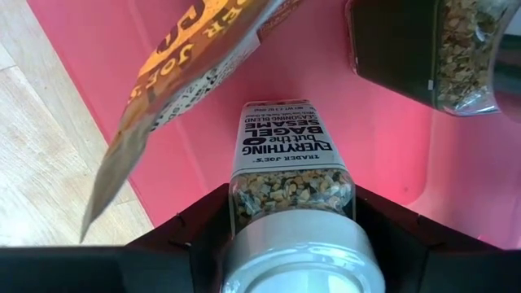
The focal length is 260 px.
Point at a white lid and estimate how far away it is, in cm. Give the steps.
Position in the image: (301, 251)
Opposite edges: (229, 251), (371, 251)
Apparent size = 371 - 229 = 142 px
Physical size: about 3.7 cm
Depth = focal length * physical size / apparent size = 260 * 3.7 / 142 = 6.8 cm
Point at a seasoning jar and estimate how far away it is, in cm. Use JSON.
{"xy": [424, 43], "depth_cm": 9.0}
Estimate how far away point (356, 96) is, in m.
0.17
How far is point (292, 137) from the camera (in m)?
0.10
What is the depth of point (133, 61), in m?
0.14
